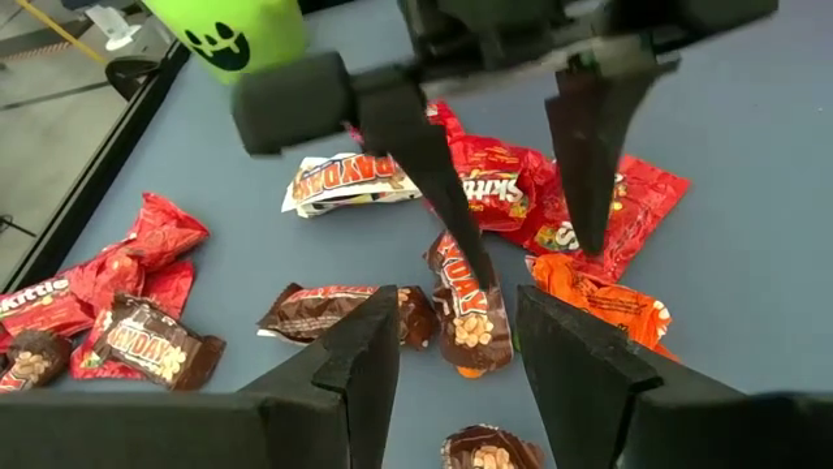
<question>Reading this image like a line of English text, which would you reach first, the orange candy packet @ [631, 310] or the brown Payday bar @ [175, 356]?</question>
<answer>The brown Payday bar</answer>
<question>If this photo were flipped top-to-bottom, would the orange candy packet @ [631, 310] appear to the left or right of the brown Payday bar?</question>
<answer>Right</answer>
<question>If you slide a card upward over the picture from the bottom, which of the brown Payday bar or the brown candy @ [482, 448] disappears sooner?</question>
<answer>The brown candy</answer>
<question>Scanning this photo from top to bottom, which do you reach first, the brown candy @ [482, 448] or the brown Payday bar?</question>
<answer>The brown Payday bar</answer>
